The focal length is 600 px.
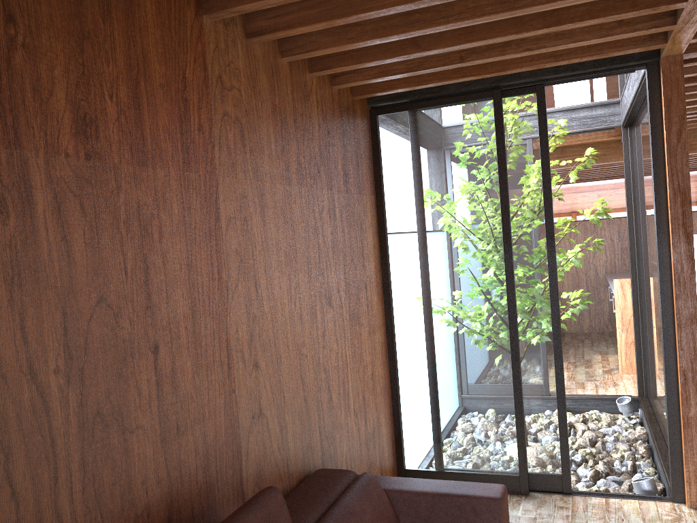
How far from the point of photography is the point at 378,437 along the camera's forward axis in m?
3.39

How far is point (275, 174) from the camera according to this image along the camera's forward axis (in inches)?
95.4

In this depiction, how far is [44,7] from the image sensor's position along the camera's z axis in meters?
1.40

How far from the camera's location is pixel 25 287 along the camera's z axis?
1311mm

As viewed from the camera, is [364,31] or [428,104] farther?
[428,104]

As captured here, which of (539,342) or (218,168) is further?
(539,342)

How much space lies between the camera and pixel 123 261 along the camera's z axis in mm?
1594

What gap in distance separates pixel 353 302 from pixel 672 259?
5.37 feet

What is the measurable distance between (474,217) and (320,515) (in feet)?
6.22

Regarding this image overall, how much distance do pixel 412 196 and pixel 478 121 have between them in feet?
1.83

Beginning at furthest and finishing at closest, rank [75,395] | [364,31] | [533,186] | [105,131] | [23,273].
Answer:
[533,186]
[364,31]
[105,131]
[75,395]
[23,273]

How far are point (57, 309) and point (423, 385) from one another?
2.52 m

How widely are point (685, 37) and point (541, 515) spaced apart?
242cm

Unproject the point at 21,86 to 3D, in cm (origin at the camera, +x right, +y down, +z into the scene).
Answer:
(-74, -39, 133)

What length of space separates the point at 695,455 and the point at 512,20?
233 cm

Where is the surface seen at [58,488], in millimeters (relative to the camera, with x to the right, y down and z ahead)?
(-675, 504, 1360)

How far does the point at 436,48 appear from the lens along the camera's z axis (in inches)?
102

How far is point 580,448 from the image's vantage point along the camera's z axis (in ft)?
14.2

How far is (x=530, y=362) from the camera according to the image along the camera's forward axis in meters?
3.41

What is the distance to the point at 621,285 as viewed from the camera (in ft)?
19.2

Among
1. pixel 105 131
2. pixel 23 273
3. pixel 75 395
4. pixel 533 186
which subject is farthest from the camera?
pixel 533 186

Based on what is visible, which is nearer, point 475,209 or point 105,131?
point 105,131

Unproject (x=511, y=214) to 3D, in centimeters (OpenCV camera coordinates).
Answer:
(86, -29, 339)
